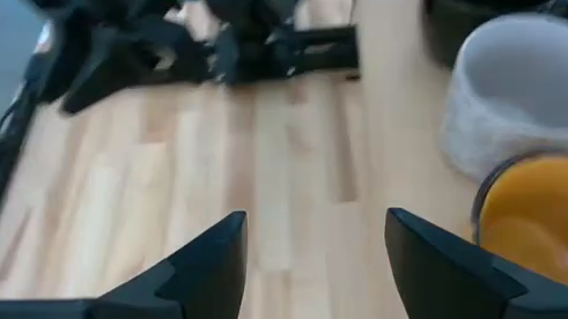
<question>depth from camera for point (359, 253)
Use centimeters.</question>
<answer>About 44.0 cm.</answer>
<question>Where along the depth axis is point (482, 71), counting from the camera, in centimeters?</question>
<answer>About 28.5 cm.</answer>
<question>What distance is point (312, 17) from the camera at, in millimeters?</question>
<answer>About 627 mm.</answer>
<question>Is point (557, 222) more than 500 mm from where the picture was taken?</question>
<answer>No.</answer>
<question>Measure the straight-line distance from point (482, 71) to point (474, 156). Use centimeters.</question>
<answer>About 6.7 cm.</answer>
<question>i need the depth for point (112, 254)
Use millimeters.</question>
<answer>About 468 mm.</answer>
